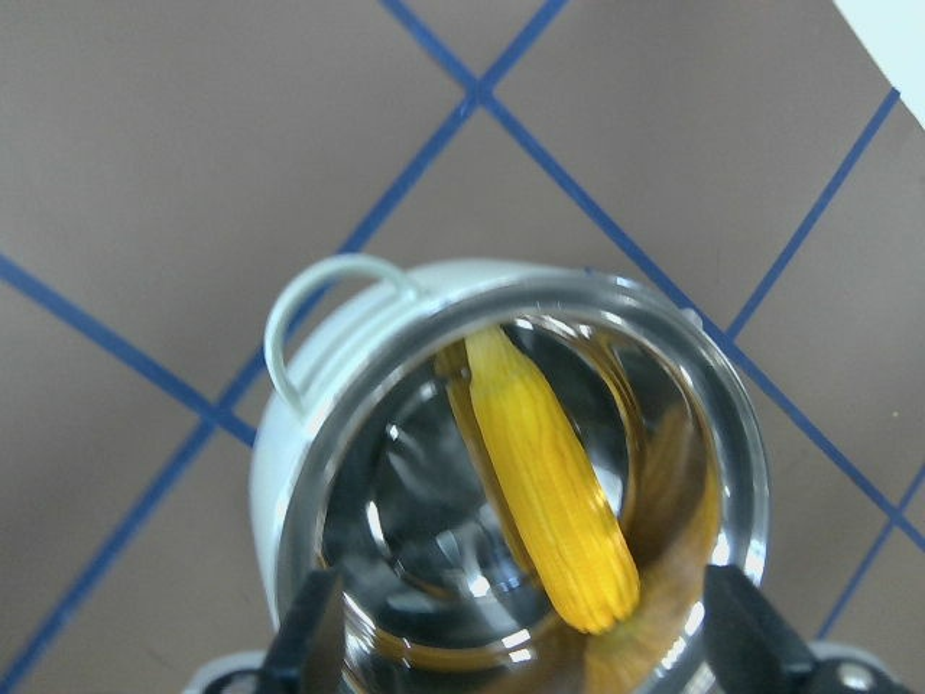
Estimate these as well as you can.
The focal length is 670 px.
How far is it from the fingertips to the corn at x=567, y=524?
Answer:
It's 183 millimeters.
